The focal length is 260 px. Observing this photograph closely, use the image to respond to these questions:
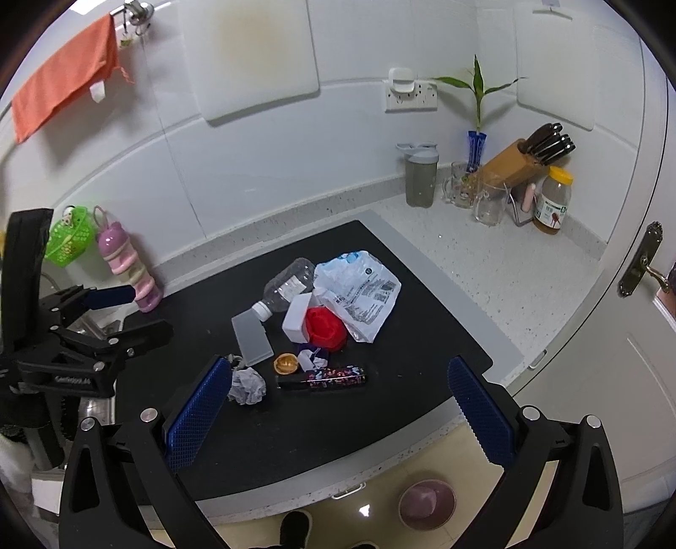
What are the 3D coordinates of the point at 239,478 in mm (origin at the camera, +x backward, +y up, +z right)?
(-251, -250, -130)

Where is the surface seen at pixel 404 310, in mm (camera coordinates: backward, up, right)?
(-416, -39, 105)

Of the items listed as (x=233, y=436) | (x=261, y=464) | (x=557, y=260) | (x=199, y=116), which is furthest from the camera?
(x=557, y=260)

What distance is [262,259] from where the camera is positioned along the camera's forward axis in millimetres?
552

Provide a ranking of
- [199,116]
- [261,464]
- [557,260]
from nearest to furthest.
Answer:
[261,464] < [199,116] < [557,260]

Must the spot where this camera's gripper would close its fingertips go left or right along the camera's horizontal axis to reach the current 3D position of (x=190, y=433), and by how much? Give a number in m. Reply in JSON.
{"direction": "left", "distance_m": 0.052}

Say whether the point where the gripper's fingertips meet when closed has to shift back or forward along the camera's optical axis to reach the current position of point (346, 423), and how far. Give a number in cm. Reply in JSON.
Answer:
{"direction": "forward", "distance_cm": 17.1}

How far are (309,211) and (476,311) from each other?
1.414ft

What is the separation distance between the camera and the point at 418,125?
0.570 meters

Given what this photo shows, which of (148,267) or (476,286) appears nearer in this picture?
(476,286)

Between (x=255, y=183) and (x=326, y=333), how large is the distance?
1.200 feet

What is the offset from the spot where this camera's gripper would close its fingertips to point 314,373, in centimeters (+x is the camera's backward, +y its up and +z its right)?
(-20.3, -8.0, -3.4)

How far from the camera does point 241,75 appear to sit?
13.27 inches

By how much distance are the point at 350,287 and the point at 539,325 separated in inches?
13.56

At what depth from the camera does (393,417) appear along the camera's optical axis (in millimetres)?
299

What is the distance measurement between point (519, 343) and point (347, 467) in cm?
31.8

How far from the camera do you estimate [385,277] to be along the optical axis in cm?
41.4

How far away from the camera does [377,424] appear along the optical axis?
11.62 inches

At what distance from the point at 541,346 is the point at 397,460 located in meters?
0.294

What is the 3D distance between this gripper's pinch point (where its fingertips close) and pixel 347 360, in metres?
0.246

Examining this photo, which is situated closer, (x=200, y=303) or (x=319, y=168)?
(x=200, y=303)

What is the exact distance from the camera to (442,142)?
0.631m

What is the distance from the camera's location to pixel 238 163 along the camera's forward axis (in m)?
0.465

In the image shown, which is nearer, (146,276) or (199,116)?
(199,116)

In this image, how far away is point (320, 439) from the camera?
0.287m

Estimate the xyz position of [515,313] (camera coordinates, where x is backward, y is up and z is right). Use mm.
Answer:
(-378, -48, 307)

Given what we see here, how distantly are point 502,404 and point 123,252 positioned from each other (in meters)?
0.601
